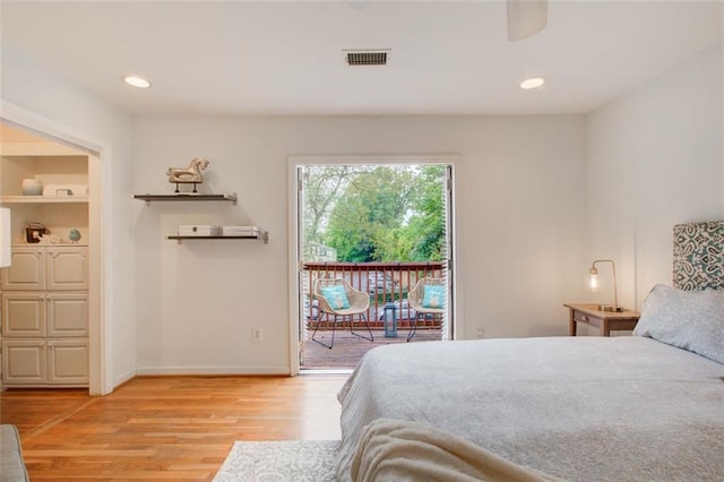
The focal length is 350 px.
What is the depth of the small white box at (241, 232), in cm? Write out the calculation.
Opposite edges: (222, 230), (260, 231)
True size ≈ 34.6 cm
Apparent size = √((260 − 222)² + (231 − 230)²) = 38 px
Distance from the camera = focal length × true size / apparent size = 350 × 34.6 / 38 = 318.7 cm
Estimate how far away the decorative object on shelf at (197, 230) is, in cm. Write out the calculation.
Opposite edges: (178, 230), (220, 230)
True size ≈ 38.1 cm
Apparent size = 220 − 178 = 42 px
Distance from the camera = focal length × true size / apparent size = 350 × 38.1 / 42 = 317.5 cm
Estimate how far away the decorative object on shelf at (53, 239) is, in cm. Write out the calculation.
Opposite edges: (40, 239), (63, 239)
True size ≈ 21.1 cm
Apparent size = 63 − 40 = 23 px
Distance from the camera = focal length × true size / apparent size = 350 × 21.1 / 23 = 321.1 cm
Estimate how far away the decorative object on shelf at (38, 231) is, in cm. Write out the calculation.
Opposite edges: (25, 232), (49, 232)
True size ≈ 22.3 cm
Apparent size = 49 − 25 = 24 px
Distance from the camera = focal length × true size / apparent size = 350 × 22.3 / 24 = 325.2 cm
